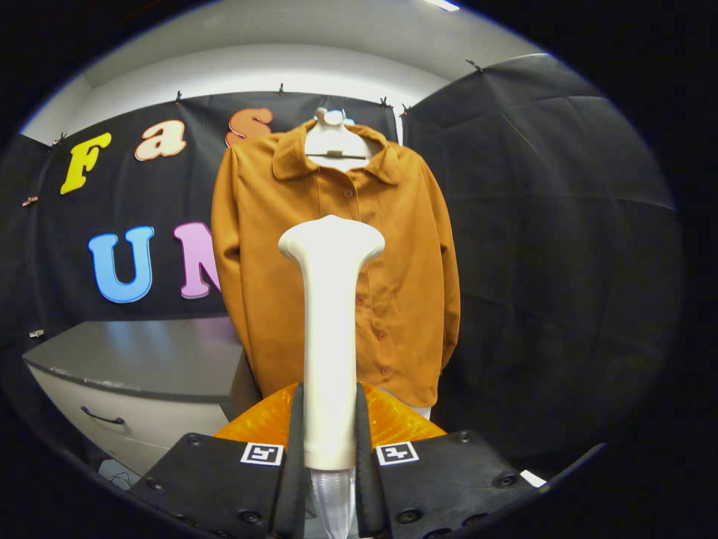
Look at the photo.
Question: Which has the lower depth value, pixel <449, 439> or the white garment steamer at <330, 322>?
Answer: pixel <449, 439>

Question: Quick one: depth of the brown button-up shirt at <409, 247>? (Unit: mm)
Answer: 459

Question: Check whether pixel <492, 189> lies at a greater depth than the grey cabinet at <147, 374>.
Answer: Yes

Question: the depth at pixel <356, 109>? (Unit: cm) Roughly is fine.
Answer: 103

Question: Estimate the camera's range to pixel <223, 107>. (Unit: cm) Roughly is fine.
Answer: 71

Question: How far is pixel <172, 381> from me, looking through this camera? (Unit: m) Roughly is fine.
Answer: 0.20

